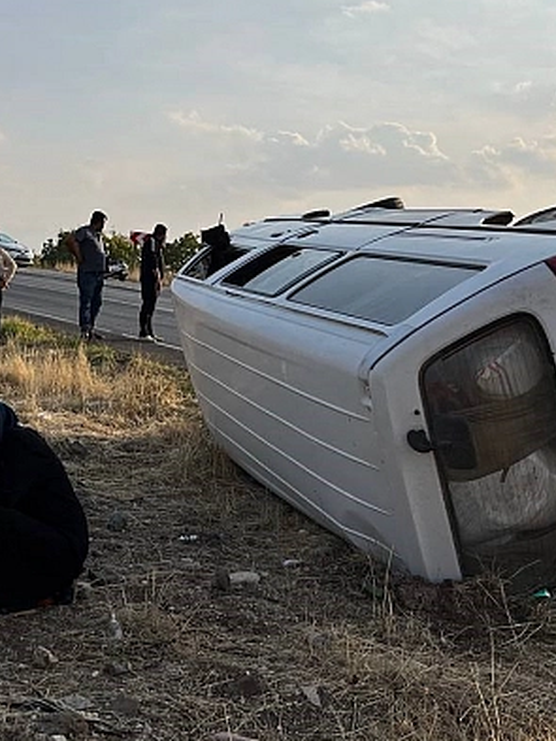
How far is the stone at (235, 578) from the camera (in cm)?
512.5
